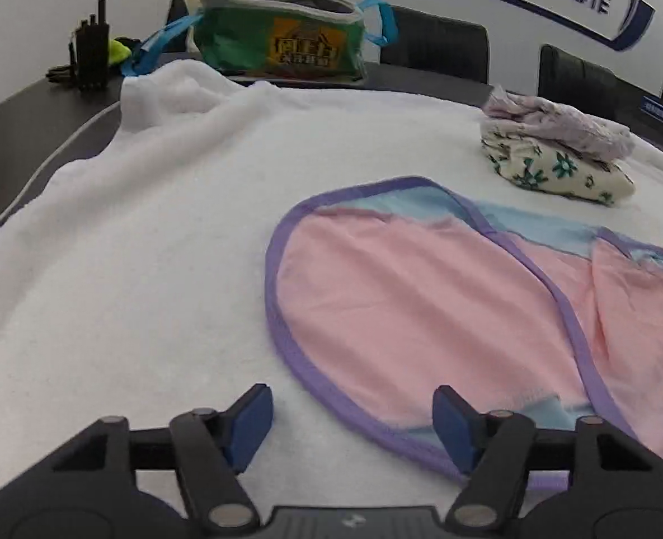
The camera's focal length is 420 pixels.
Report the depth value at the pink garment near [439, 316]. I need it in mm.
roughly 217 mm
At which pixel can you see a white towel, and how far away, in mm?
[131, 254], 227 mm
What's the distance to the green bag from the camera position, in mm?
roughly 604 mm
